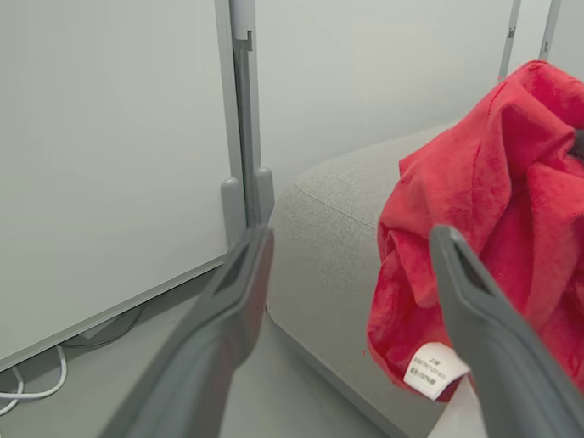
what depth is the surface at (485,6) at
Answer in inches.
45.9

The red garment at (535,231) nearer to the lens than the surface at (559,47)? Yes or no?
Yes.

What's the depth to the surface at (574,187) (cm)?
14.0

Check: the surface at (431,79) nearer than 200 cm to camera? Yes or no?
Yes.

